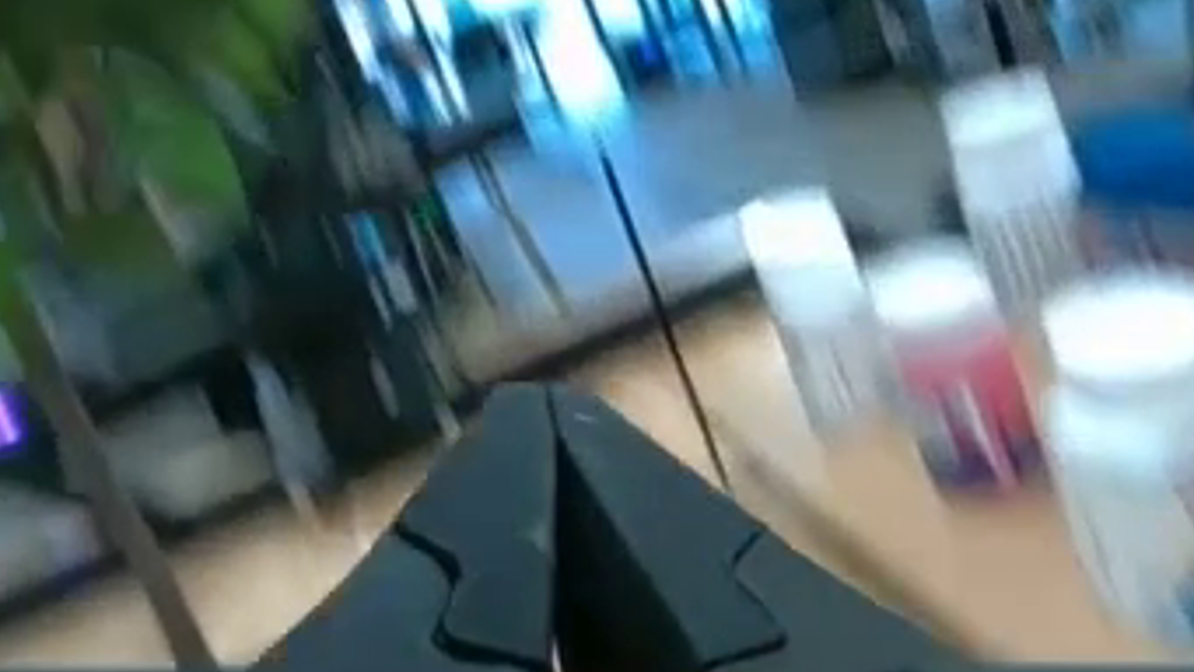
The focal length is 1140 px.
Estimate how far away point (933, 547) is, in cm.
34.9
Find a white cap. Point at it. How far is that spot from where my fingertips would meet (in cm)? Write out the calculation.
Where the fingertips would meet: pixel (559, 425), depth ≈ 10.9 cm
White cap: pixel (1136, 327), depth ≈ 28.2 cm
Ahead = object depth - fingertip depth = 28.2 - 10.9 = 17.3 cm
Right of the fingertips ≈ 16.1 cm
Down from the fingertips ≈ 0.5 cm
Total distance = √(ahead² + right² + down²) = √(17.3² + 16.1² + 0.5²) = 23.6 cm
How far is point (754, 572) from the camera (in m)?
0.068
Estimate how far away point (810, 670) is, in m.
0.057
